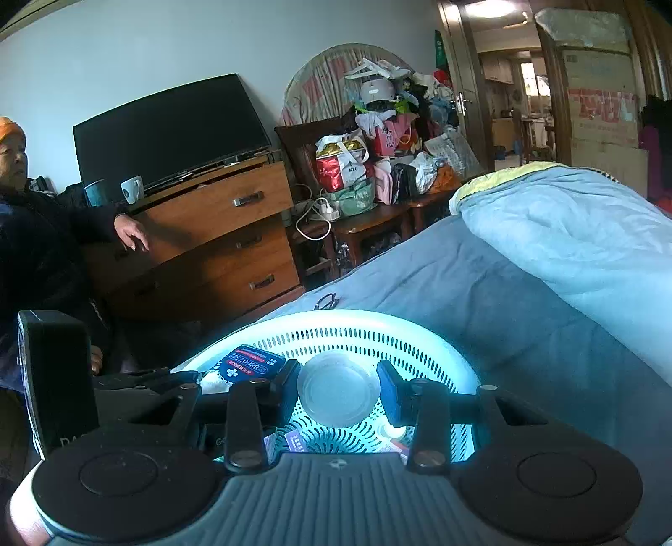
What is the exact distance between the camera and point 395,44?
169.1 centimetres

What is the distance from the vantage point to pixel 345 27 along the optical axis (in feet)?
4.84

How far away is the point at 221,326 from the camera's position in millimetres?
1266

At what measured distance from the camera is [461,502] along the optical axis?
40 millimetres

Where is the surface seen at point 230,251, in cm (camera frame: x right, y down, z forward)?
(-42.0, -14.0, 123.1)

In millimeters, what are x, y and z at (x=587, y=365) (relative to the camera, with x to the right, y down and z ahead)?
(440, 137, 378)

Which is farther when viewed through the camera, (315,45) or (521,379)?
(315,45)

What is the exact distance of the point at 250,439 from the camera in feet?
0.20

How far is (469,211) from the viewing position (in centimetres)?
92.5

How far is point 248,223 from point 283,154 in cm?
58.2

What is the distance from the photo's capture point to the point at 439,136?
1.77m

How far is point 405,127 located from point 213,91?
1.09 metres

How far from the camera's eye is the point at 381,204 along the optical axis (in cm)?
160.6

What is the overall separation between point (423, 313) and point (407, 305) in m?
0.04

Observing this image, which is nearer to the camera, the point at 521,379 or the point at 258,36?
the point at 521,379

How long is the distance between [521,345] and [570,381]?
0.393 ft

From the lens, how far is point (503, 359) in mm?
451

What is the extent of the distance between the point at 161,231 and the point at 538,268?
3.990ft

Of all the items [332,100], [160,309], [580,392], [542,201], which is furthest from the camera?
[332,100]

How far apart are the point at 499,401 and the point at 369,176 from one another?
161.1 centimetres

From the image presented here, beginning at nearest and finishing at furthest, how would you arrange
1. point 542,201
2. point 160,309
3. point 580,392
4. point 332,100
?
point 580,392, point 542,201, point 160,309, point 332,100

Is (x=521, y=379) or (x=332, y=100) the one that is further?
(x=332, y=100)

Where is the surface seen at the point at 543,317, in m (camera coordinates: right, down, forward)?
(0.425, 0.065, 0.511)
